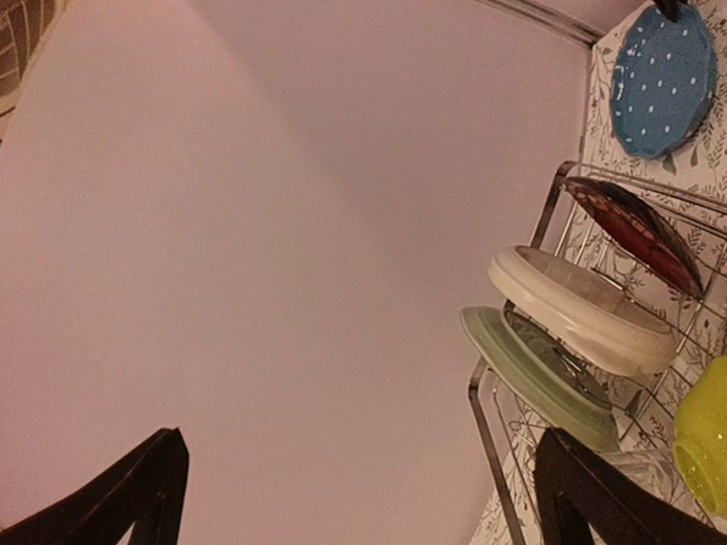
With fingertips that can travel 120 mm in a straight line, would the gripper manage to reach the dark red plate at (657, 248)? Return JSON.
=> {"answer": false}
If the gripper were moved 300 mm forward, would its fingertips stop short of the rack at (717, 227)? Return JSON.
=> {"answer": false}
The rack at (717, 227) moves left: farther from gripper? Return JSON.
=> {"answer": false}
